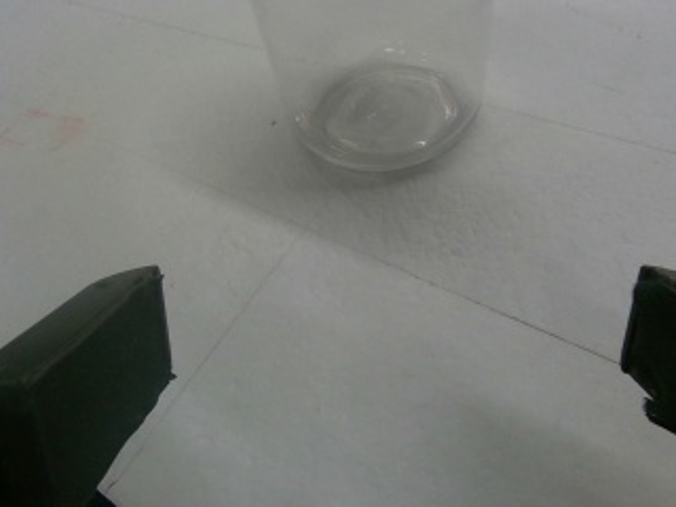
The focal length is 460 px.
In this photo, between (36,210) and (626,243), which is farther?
(36,210)

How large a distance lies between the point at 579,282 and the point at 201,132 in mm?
179

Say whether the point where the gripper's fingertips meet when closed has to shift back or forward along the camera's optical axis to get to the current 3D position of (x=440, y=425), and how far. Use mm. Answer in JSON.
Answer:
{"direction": "forward", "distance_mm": 21}

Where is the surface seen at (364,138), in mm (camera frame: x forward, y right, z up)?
(203, 12, 51)

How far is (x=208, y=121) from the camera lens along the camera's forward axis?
228mm

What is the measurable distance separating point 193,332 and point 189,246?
3.9 cm

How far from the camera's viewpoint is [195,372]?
15.6 cm

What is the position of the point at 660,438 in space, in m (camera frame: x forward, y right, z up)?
(0.122, 0.088, -0.051)

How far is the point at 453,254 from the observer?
164 mm

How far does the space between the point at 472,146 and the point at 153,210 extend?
0.14 m

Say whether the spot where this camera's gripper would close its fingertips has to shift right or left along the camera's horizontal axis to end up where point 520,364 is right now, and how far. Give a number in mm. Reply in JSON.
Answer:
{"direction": "right", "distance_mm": 44}

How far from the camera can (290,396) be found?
0.15 meters

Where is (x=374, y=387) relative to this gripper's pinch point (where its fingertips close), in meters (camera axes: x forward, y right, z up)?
(0.030, -0.001, -0.033)

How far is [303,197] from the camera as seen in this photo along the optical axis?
190 millimetres

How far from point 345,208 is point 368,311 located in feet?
0.15

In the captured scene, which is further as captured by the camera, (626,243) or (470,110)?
(470,110)

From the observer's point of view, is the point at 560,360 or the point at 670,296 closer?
the point at 670,296

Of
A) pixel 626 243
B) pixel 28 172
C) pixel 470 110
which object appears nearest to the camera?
pixel 626 243

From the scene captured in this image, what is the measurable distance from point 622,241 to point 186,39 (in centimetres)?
25.6

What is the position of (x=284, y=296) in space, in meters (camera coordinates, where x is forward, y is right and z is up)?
(0.166, -0.019, -0.016)

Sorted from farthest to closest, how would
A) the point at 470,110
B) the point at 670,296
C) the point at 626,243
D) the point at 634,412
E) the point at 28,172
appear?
1. the point at 28,172
2. the point at 470,110
3. the point at 626,243
4. the point at 634,412
5. the point at 670,296

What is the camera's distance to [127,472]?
0.14 m

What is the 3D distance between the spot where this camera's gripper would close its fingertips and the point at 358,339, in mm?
45

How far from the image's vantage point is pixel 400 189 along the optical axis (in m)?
0.18

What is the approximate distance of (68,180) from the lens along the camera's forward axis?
0.22 metres

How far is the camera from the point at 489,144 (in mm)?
190

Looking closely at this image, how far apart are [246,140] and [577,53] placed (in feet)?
0.53
